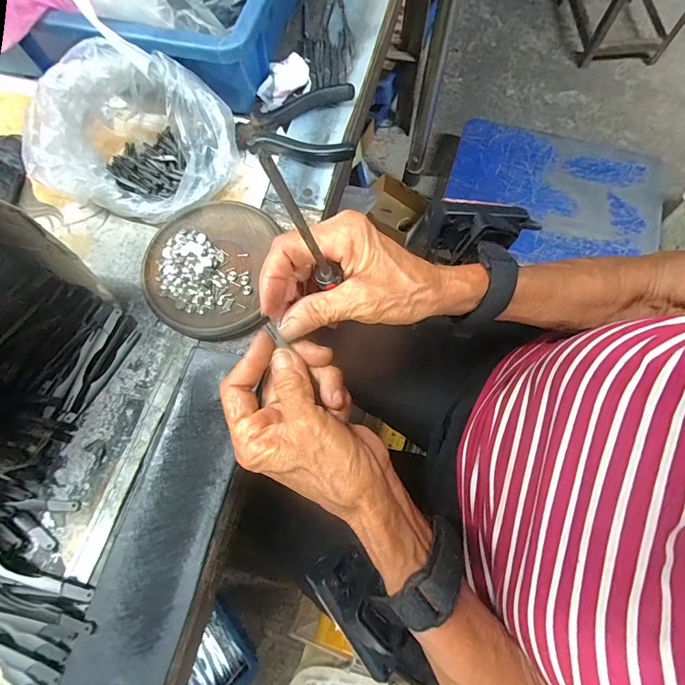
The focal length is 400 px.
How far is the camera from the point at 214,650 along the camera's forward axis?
0.720 meters

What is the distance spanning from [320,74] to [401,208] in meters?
0.757

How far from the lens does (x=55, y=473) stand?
27.5cm

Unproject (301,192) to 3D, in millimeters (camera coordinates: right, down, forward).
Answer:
(-35, -130, 341)

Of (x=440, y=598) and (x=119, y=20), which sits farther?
(x=119, y=20)

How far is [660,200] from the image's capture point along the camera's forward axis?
949mm

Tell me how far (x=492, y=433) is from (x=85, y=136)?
39.9 cm

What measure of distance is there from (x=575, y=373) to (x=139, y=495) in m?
0.294

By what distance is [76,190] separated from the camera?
309mm

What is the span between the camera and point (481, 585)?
0.919 feet

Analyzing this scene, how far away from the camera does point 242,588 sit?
807mm

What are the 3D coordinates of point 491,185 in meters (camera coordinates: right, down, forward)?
(0.365, -0.384, 0.969)

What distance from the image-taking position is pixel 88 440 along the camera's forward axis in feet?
0.925

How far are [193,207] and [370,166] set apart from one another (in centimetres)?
92.8

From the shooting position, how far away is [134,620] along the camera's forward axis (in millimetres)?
235

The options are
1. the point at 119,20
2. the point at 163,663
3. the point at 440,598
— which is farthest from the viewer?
the point at 119,20

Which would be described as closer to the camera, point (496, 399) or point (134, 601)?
point (134, 601)

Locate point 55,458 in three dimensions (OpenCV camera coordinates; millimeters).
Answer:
(-204, 82, 280)

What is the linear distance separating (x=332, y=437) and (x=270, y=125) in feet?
0.966

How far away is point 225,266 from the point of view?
0.317 m

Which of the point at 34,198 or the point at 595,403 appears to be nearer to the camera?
the point at 595,403

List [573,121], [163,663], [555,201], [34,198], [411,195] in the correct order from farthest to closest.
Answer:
[573,121] → [411,195] → [555,201] → [34,198] → [163,663]

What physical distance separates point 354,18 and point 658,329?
400mm
